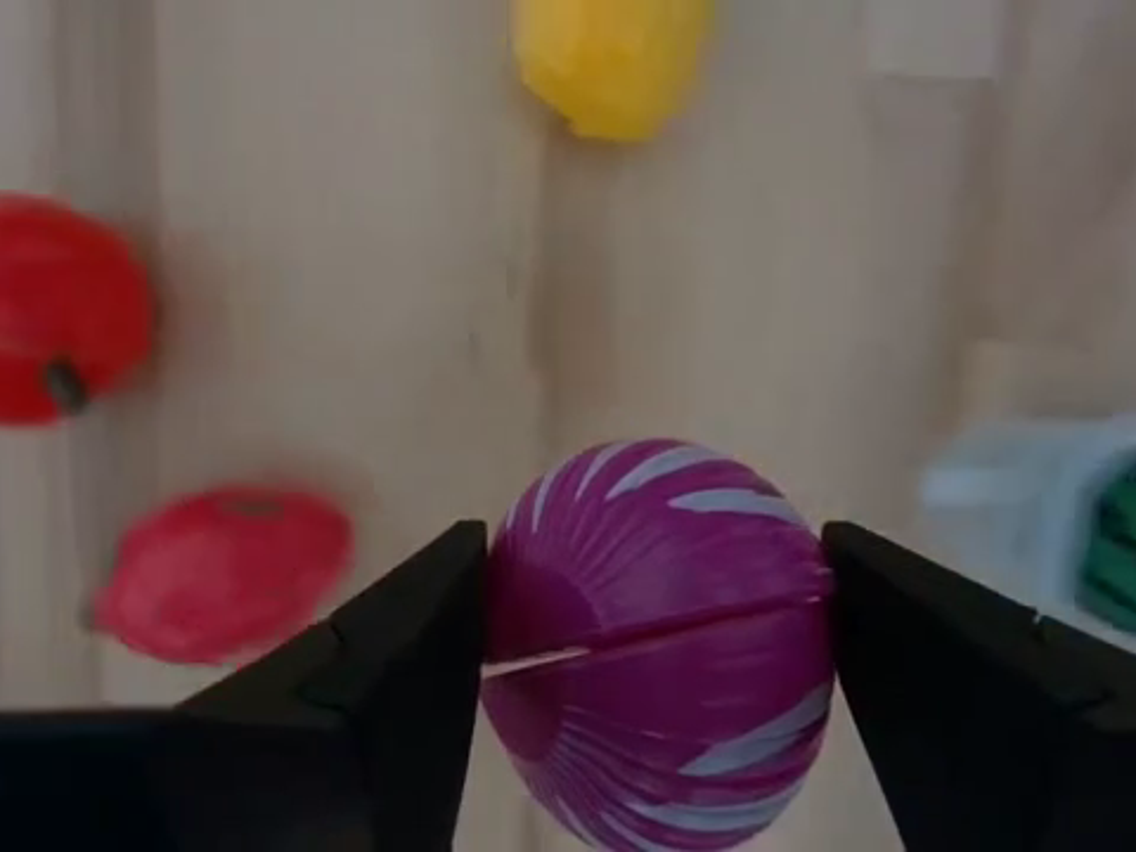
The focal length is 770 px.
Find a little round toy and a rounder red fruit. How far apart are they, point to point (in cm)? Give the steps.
Little round toy: pixel (10, 311), depth ~ 17.3 cm
Rounder red fruit: pixel (233, 564), depth ~ 19.2 cm
Difference in the image plane ~ 7.4 cm
Depth difference = 19.2 - 17.3 = 1.9 cm
Straight-line distance = sqrt(difference in the image plane**2 + depth difference**2) = sqrt(7.4**2 + 1.9**2) = 7.6 cm
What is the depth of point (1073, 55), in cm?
23.2
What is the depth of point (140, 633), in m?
0.193
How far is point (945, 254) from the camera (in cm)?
23.8
